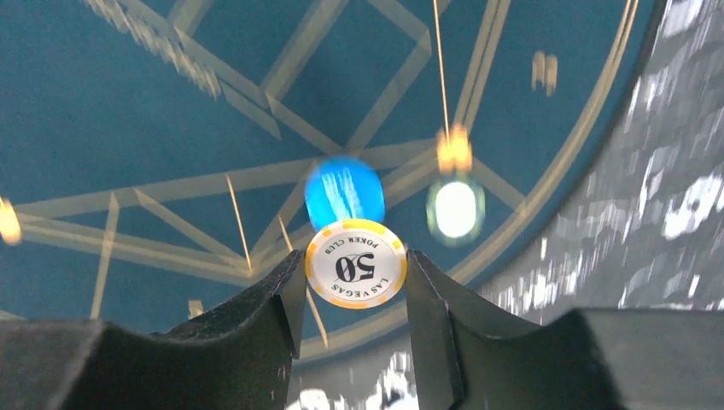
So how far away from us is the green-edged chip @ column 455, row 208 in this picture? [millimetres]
250mm.
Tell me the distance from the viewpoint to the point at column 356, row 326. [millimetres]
266mm.
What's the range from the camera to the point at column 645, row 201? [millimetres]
261mm.
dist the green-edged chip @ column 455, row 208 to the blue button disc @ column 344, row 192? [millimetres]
76mm.
